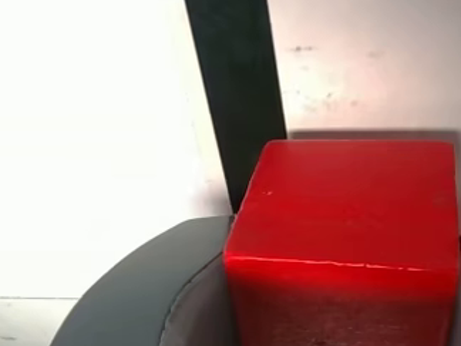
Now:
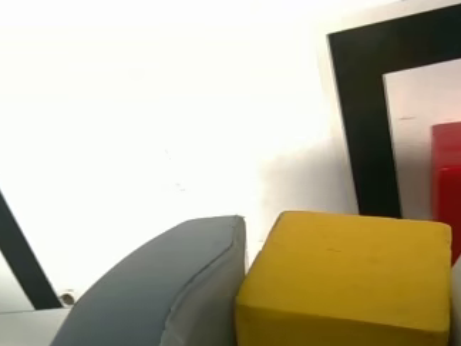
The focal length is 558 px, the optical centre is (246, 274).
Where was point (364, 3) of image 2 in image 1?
out of view
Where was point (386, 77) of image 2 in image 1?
out of view
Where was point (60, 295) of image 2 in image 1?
out of view
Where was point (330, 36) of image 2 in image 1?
out of view
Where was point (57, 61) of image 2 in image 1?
out of view
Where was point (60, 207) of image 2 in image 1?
out of view
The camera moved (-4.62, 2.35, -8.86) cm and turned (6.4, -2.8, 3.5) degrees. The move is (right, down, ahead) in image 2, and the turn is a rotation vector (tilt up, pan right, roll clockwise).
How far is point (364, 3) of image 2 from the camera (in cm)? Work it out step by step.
In image 1: out of view, so can't triangulate
Depth ≈ 19.5 cm
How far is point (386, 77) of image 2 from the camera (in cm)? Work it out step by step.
In image 1: out of view, so can't triangulate
Depth ≈ 20.7 cm
